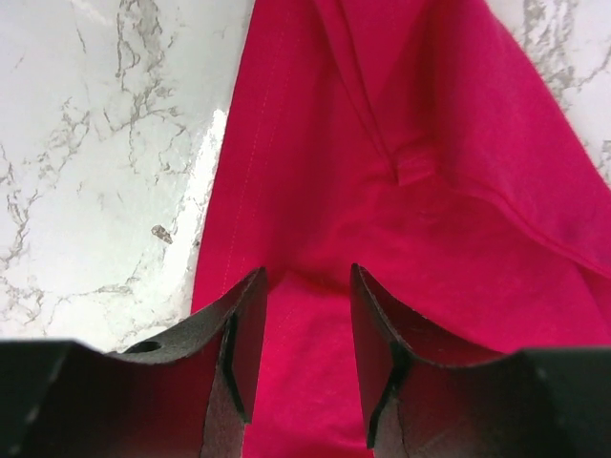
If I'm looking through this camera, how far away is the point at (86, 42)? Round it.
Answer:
14 centimeters
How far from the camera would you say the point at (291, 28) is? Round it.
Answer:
14 centimeters
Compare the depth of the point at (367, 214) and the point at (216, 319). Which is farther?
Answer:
The point at (367, 214)
